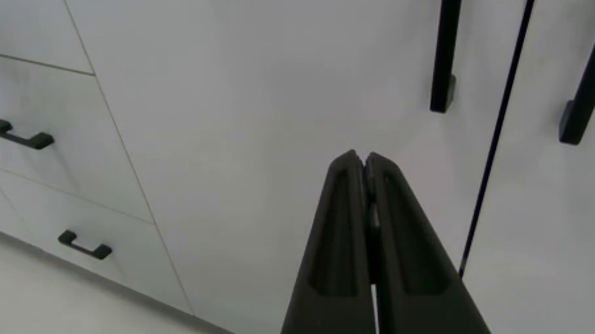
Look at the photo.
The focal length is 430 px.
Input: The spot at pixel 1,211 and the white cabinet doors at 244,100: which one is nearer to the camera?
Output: the white cabinet doors at 244,100
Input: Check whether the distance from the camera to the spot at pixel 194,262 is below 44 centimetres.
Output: no
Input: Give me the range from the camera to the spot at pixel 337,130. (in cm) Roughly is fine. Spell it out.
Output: thirty-four centimetres
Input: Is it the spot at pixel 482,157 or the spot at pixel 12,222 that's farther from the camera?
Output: the spot at pixel 12,222
